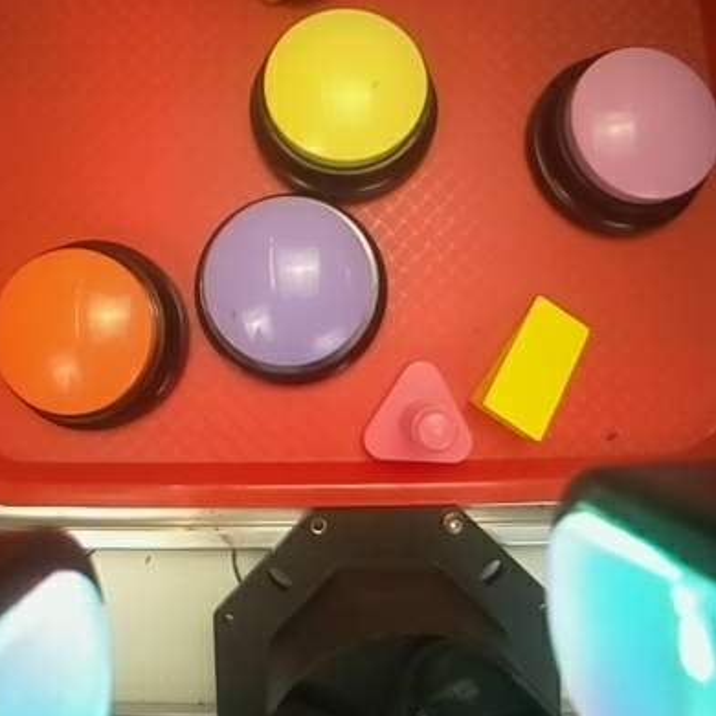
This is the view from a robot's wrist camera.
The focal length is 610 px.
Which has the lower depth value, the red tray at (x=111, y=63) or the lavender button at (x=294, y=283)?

lavender button

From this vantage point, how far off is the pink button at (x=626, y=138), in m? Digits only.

0.255

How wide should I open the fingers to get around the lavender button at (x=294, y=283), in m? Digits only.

0.075

